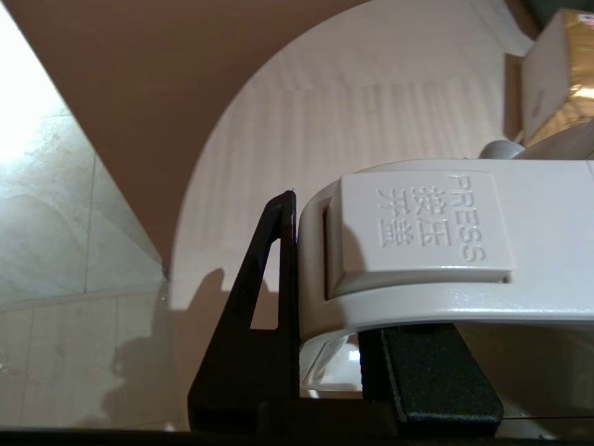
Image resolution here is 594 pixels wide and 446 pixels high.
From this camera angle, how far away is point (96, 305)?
113.6cm

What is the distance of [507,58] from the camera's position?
1.202 ft

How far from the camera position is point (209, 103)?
504mm

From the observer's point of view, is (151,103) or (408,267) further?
(151,103)

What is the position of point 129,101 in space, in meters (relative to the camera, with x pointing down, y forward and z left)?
(-0.147, 0.483, 0.203)

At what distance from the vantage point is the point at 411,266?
7.6cm

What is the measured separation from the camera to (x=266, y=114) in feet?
1.050

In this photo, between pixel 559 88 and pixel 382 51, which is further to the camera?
pixel 382 51

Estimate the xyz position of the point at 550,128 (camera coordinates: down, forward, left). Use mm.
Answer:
(-66, 283, -177)

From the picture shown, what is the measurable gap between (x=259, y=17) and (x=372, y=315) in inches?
15.81

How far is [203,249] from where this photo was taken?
26.4cm

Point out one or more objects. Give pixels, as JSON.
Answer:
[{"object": "PRESS button", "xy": [424, 223]}]

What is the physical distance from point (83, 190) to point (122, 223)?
0.190 m

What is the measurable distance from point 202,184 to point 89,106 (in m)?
0.288

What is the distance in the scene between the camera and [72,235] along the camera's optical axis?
1232 millimetres

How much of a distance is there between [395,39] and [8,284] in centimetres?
126.7

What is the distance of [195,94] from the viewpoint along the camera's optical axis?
486mm

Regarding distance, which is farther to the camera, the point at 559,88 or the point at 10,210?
the point at 10,210
